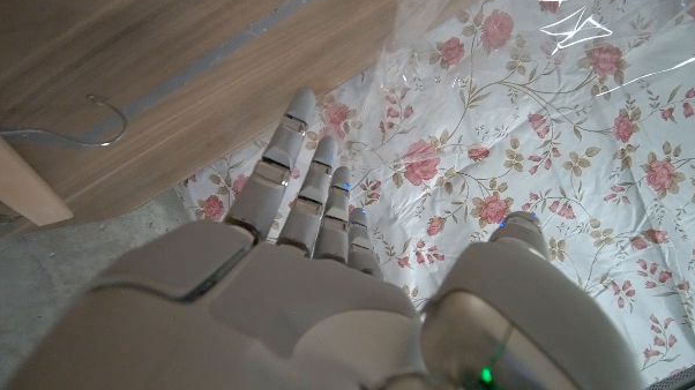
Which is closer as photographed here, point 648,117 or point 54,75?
point 54,75

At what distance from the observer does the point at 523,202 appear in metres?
0.536

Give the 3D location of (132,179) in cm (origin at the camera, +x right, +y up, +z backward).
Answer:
(-32.7, 2.1, -40.5)

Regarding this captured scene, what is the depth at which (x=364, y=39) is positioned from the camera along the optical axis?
0.390 metres

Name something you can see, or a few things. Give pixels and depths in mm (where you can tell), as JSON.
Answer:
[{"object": "film", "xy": [583, 30]}, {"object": "thin metal hook", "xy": [103, 143], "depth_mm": 282}]

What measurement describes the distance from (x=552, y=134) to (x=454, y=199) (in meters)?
0.233

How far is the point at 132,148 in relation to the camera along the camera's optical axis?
327 mm

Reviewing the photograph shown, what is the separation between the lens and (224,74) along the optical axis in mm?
291

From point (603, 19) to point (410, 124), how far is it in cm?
40.2

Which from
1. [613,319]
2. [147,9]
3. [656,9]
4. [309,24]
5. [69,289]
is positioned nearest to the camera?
[147,9]

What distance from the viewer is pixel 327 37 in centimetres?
33.1

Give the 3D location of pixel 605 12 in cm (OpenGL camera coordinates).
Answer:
(49.3, 32.2, -47.9)

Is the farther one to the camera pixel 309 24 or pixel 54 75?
pixel 309 24

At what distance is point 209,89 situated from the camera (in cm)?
30.2

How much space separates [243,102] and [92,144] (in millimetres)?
164

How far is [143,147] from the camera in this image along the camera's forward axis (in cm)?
33.8

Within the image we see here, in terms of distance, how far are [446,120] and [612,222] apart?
41.1 cm

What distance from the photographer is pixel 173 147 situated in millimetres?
379
